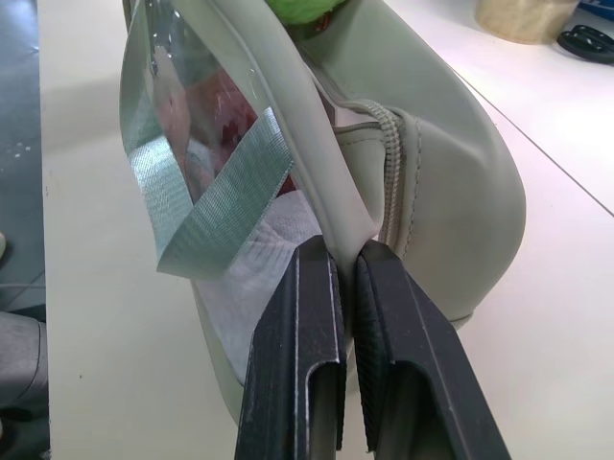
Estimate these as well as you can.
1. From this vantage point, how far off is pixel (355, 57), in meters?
0.14m
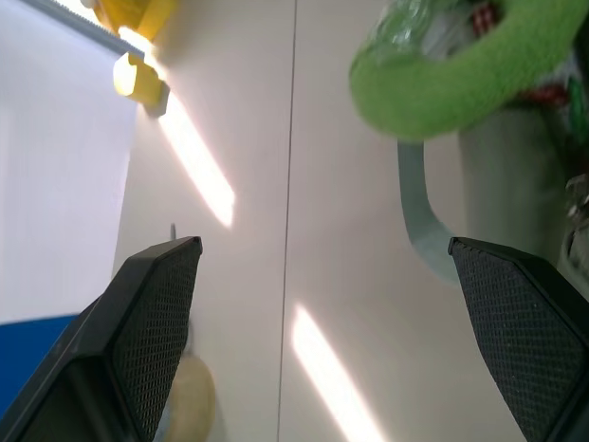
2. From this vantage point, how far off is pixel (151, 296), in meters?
0.07m
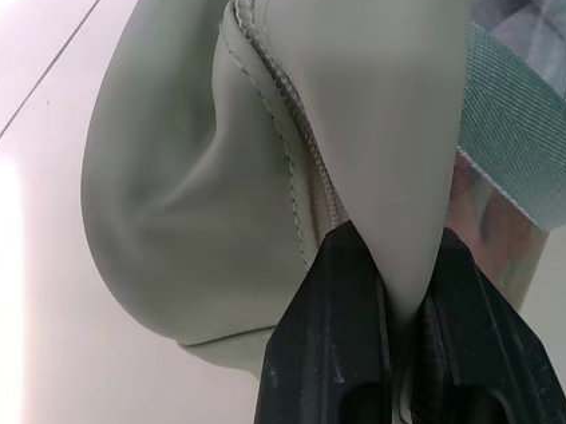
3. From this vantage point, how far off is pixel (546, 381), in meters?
0.06m
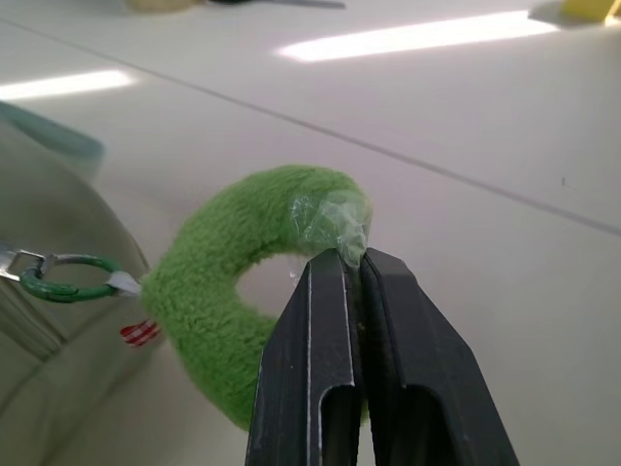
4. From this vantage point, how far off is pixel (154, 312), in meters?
0.10m
